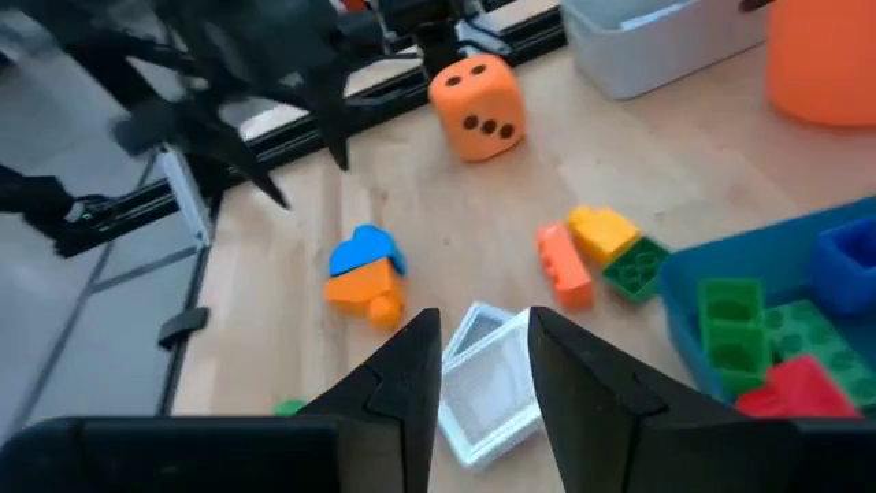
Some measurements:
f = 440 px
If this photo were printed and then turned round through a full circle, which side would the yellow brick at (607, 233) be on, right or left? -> right
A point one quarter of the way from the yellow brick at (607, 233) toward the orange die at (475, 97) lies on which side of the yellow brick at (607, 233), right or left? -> left
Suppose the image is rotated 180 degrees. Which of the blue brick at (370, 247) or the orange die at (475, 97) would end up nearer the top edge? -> the blue brick
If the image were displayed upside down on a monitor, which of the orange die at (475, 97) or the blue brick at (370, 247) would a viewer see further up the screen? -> the blue brick
